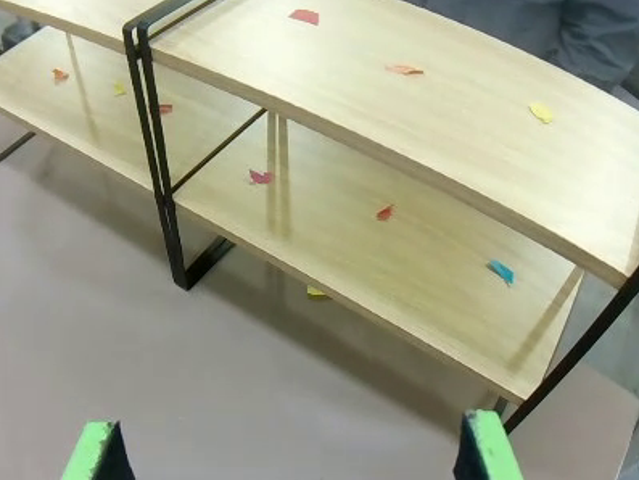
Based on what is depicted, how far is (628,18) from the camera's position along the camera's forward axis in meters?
0.632

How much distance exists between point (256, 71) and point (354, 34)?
0.101 meters

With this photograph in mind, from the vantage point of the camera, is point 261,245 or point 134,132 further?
point 134,132

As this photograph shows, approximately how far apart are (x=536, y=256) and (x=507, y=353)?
121mm

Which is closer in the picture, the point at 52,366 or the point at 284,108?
the point at 284,108

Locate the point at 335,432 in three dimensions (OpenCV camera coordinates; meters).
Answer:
(0.019, 0.205, 0.598)

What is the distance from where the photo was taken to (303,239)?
552mm

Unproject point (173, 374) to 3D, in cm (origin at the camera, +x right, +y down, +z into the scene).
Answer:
(-16.3, 15.0, 62.4)

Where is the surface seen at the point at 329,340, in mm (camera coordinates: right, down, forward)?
(12, 116, 668)

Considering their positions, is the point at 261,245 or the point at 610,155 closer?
the point at 610,155

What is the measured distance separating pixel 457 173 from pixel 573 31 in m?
0.462

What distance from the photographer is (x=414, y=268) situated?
0.540 metres

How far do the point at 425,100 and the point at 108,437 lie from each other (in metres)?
0.355

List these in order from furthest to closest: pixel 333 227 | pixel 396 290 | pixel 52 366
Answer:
pixel 52 366
pixel 333 227
pixel 396 290

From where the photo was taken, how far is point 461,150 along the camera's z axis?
0.386m

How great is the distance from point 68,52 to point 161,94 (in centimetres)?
18.6

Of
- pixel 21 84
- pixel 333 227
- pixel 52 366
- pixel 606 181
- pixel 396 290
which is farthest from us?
pixel 21 84

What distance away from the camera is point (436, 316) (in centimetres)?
50.8

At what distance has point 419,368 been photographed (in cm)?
65.3

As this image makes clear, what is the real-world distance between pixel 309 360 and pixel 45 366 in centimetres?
31.0

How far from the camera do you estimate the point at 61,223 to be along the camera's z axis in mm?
749

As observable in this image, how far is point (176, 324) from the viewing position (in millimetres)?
666

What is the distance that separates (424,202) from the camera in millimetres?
596
